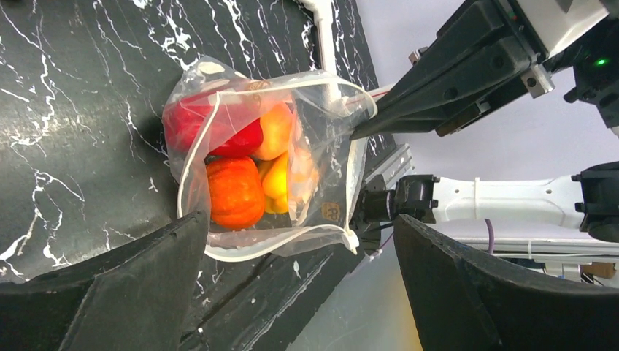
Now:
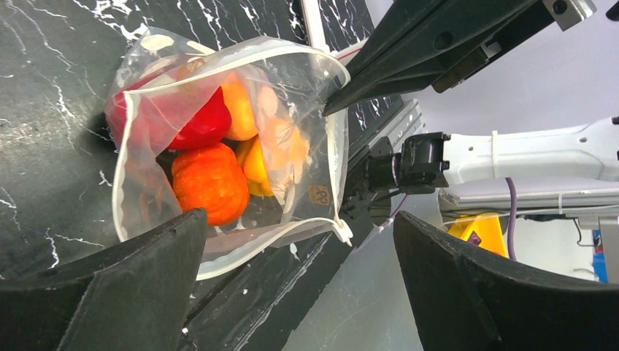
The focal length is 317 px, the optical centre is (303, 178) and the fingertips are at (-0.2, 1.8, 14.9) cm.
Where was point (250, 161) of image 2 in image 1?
[269, 178]
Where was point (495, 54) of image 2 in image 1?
[485, 110]
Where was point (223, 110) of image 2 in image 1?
[259, 129]
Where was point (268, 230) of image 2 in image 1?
[286, 231]
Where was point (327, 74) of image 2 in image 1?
[360, 106]
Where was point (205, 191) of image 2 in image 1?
[233, 194]
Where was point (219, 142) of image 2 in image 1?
[248, 157]
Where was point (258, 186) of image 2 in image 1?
[271, 203]
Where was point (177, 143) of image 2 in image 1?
[220, 149]
